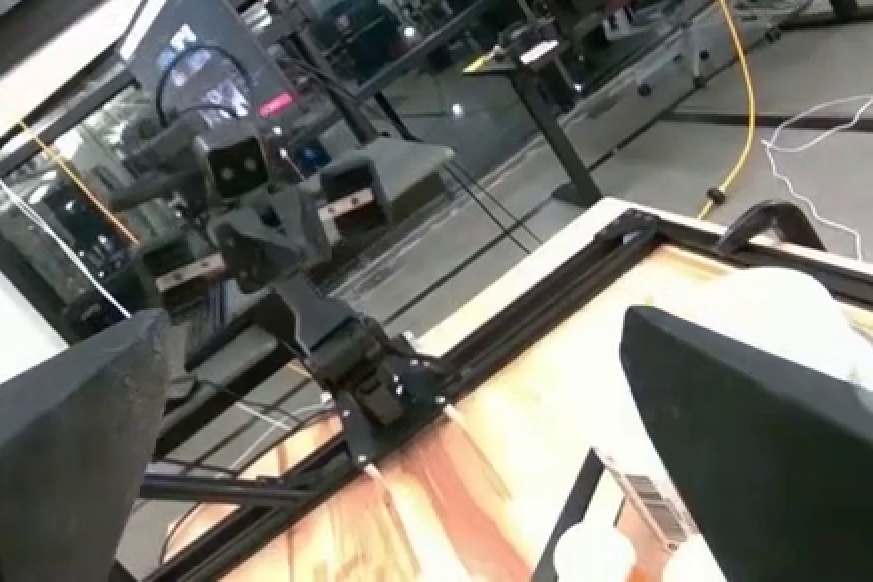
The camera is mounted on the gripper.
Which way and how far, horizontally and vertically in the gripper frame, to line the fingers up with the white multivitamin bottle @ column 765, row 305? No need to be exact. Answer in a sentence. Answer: To center the white multivitamin bottle @ column 765, row 305 on the tool axis, the gripper moves 0.12 metres to the right and 0.04 metres down.
